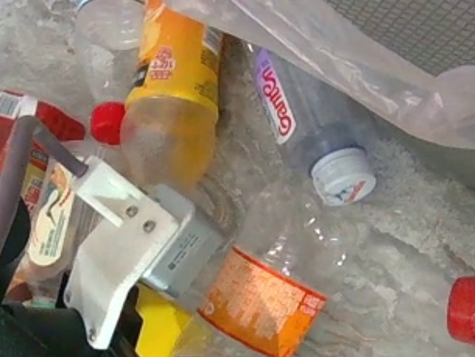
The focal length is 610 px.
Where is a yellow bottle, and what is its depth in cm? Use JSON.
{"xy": [170, 123], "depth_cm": 39.5}
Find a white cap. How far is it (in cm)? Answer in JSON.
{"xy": [343, 175], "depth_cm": 32.0}
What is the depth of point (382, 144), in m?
0.356
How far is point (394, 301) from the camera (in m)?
0.327
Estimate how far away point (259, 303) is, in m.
0.311
